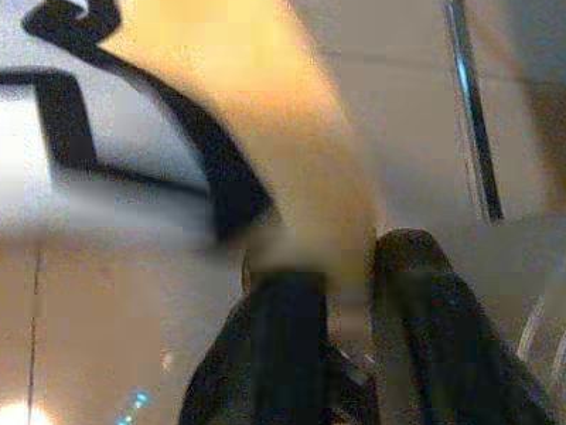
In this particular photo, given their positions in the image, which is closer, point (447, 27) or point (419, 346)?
point (419, 346)

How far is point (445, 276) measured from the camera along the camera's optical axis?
8.1 cm

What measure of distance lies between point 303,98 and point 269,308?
3.3cm

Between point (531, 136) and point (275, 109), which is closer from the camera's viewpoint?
point (275, 109)

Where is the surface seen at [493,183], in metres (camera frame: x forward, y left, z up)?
(0.794, -0.290, 0.040)

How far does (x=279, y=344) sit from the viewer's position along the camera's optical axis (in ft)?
0.23

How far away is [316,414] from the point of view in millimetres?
63

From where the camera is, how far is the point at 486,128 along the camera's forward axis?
81.0 centimetres

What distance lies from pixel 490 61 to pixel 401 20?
5.70 inches

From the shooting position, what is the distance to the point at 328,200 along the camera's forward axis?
0.09 meters

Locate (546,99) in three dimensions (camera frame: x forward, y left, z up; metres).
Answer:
(0.849, -0.393, 0.167)

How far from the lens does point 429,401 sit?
63 mm

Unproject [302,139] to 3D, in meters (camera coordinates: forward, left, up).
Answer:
(0.088, -0.003, 0.011)

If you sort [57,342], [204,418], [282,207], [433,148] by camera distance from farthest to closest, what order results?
[433,148] → [57,342] → [282,207] → [204,418]

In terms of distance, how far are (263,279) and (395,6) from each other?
0.82m

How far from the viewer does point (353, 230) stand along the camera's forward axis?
8.8 centimetres

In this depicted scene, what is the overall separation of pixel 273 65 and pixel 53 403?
0.59 metres

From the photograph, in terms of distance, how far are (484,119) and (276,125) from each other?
78.8cm

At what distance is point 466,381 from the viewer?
6.4cm

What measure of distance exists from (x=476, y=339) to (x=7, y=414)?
24.23 inches

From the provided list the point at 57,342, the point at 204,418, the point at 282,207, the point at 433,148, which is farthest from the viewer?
the point at 433,148

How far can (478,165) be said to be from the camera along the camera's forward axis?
31.40 inches

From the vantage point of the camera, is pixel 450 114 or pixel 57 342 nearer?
pixel 57 342
